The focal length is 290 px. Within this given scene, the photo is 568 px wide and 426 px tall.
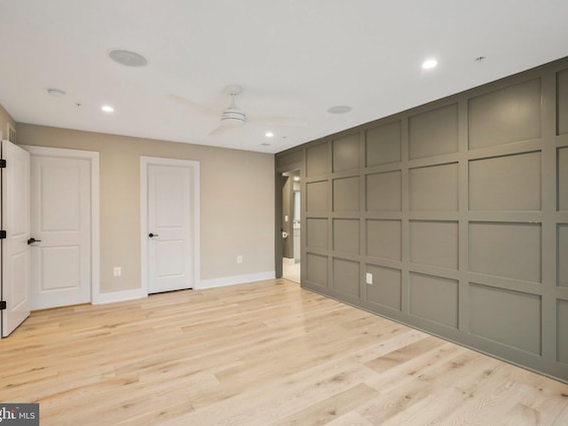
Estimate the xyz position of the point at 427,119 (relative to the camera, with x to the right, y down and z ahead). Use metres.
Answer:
(1.57, -1.03, 3.17)

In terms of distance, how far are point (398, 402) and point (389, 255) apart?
6.00 feet

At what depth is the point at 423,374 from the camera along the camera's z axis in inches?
93.1

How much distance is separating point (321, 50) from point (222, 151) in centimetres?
340

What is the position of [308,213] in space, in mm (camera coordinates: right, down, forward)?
(422, -1, 4934)

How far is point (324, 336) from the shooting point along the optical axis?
311cm

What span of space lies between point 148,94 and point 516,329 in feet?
13.2

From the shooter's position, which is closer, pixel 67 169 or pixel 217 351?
pixel 217 351

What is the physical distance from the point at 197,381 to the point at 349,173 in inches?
121

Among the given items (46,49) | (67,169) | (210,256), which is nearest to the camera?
(46,49)

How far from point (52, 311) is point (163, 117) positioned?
299cm

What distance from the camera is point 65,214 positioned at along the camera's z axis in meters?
4.15

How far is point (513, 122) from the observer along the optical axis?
251 cm

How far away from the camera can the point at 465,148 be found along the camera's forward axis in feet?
9.28

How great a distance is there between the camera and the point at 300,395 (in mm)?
2112

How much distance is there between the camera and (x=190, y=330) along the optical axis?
10.9 feet

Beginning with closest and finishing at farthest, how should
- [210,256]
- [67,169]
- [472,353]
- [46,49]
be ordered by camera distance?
1. [46,49]
2. [472,353]
3. [67,169]
4. [210,256]

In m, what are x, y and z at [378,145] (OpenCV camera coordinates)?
(1.21, -0.87, 3.73)

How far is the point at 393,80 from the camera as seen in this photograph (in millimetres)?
2622

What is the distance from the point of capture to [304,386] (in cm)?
222

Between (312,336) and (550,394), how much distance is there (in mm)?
1918

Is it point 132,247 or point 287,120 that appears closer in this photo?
point 287,120

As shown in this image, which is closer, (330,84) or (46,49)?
(46,49)
